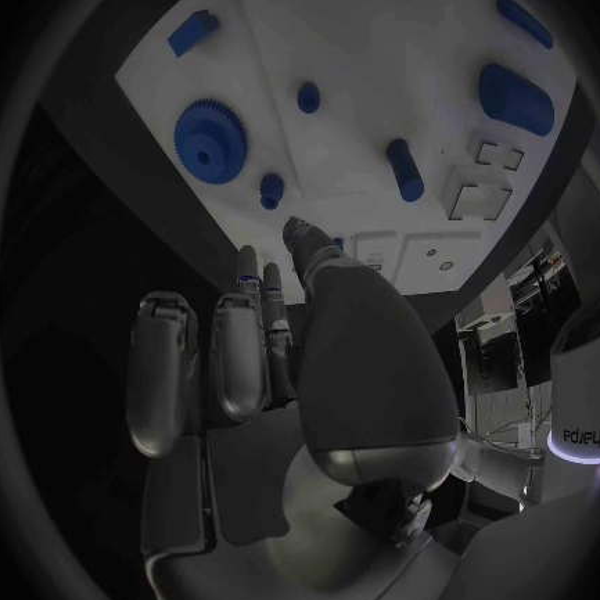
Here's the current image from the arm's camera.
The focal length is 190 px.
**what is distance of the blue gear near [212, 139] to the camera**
4 in

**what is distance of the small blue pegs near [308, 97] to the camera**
3 in

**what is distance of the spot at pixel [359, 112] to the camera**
4 in

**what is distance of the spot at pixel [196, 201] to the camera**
7 in

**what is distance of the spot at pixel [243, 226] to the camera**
8 in

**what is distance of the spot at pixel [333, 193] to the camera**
6 in

